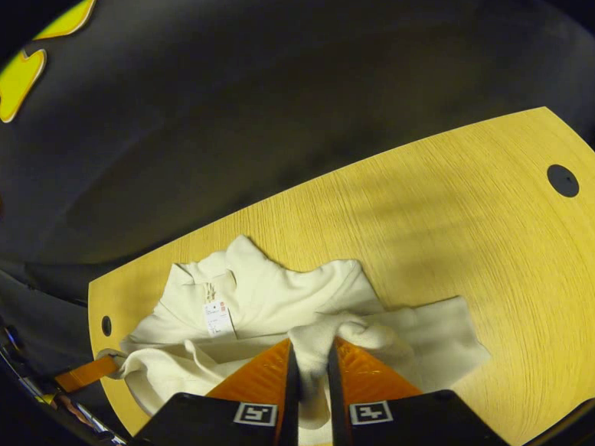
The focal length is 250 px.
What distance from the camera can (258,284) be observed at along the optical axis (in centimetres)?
27.8

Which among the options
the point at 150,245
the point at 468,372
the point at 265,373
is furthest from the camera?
the point at 150,245

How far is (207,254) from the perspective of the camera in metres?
0.336

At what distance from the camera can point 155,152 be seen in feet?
0.764

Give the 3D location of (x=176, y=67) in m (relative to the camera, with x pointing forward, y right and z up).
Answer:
(0.155, -0.110, 0.156)

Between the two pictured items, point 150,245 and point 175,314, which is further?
point 150,245

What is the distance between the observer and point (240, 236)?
323mm

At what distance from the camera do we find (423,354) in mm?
175

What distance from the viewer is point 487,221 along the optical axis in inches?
8.41

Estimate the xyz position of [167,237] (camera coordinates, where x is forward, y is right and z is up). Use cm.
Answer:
(37.9, -22.4, -2.7)

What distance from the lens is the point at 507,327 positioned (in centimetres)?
15.1

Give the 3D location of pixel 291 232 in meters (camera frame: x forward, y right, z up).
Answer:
(0.301, -0.008, -0.014)

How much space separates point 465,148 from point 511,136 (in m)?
0.101

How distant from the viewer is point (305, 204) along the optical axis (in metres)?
0.315

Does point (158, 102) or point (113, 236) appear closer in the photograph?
point (158, 102)

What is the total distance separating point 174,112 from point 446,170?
12.63 inches

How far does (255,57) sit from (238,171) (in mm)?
162

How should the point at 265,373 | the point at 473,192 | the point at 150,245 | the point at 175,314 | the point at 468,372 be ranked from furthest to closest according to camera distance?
the point at 150,245
the point at 175,314
the point at 473,192
the point at 468,372
the point at 265,373

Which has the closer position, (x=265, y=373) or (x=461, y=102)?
(x=265, y=373)

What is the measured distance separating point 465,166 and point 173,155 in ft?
1.177

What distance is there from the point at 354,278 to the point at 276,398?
0.606 ft

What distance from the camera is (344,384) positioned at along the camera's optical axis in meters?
0.080

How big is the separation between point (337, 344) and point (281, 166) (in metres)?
0.249
